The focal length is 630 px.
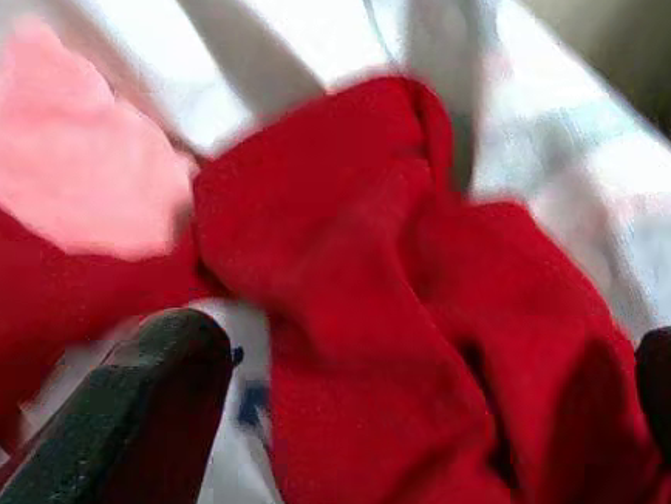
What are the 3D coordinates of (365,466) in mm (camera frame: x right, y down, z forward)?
(5, 36, 103)

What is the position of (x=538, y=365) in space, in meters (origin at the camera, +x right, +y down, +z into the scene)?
(0.034, 0.019, 0.100)

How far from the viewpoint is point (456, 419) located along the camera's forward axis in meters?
0.099

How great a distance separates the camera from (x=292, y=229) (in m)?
0.151

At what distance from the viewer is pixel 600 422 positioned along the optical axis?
0.095 meters

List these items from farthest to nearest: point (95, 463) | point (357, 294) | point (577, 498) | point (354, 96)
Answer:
point (354, 96) → point (357, 294) → point (577, 498) → point (95, 463)

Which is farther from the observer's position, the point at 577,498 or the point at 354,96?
the point at 354,96

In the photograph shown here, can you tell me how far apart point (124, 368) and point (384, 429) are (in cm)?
4.7

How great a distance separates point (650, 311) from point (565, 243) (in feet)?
0.077

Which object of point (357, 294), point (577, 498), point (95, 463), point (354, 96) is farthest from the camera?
point (354, 96)

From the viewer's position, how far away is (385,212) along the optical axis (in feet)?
0.444

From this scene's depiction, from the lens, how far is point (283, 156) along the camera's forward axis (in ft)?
0.553

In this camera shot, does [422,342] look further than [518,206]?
No

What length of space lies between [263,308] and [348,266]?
21 mm

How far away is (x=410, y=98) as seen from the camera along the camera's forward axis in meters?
0.171

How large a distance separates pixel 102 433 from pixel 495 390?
6.0cm

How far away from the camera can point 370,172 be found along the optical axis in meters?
0.158

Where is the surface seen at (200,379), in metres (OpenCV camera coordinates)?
(-0.019, 0.018, 0.090)

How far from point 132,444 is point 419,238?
79 millimetres

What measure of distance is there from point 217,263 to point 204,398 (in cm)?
6.3

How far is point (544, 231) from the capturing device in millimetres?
136

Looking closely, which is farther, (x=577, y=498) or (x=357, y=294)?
(x=357, y=294)

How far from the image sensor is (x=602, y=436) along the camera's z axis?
0.310ft
